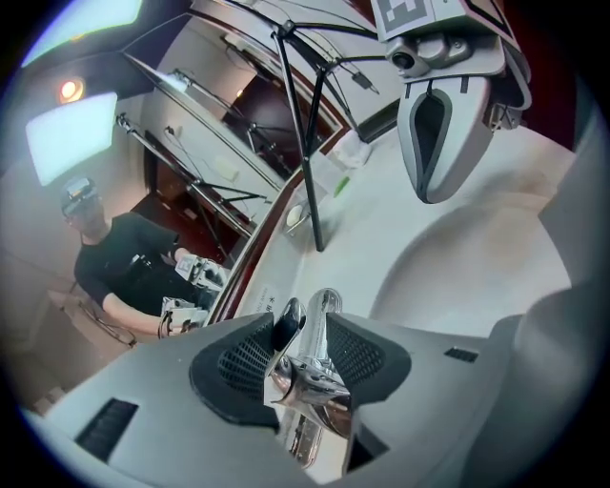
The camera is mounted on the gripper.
Need the farther of point [373, 181] and point [417, 247] from the camera. Format: JSON Answer: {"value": "point [373, 181]"}
What's the range from the camera to point [373, 205]? [mm] Roughly is fine. Format: JSON Answer: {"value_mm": 290}
I want to know how far point [281, 287] is from point [289, 229]. [mm] Roughly is fine. Format: JSON Answer: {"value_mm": 124}
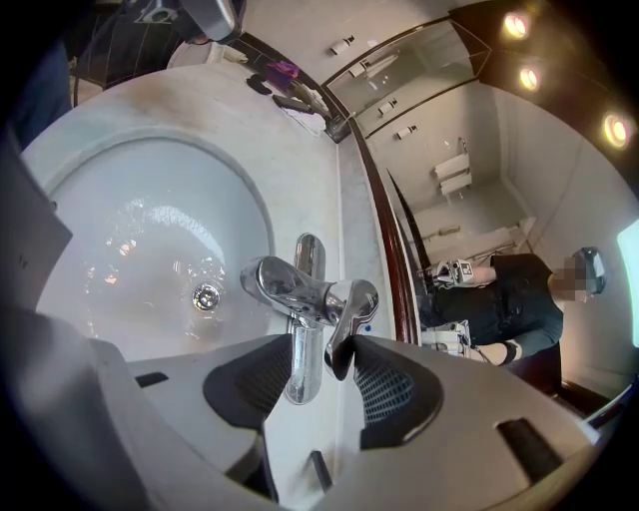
Need the farther of point [337, 231] and the spout at [270, 280] from the camera. Format: JSON Answer: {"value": "point [337, 231]"}
What's the range from the camera to point [273, 125]? [mm] Roughly is fine. Format: JSON Answer: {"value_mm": 315}
I want to know how far the spout at [270, 280] is from point [452, 184]. [mm] Roughly is fine. Format: JSON Answer: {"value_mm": 1839}
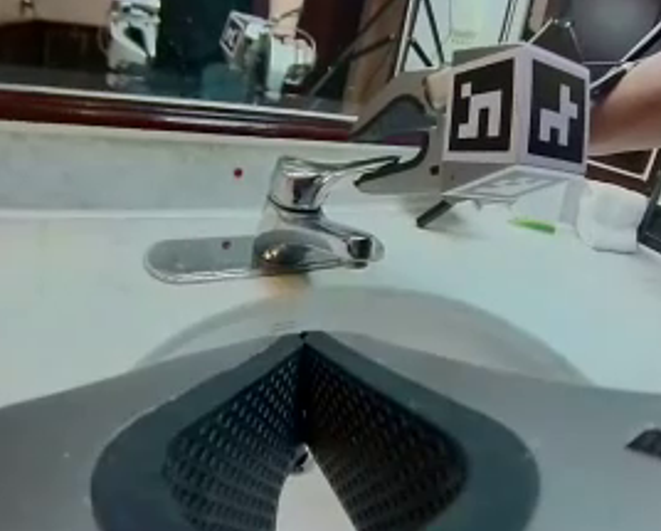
Need the farther of the faucet at [284, 221] and point [496, 240] from the camera. Format: JSON Answer: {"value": "point [496, 240]"}
What's the range from the camera to point [230, 275]? [mm] Roughly is fine. Format: JSON Answer: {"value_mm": 352}
I want to know how far the faucet at [284, 221] is from point [1, 384]. [mm] Roughly is fine. Format: JSON Answer: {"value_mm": 252}
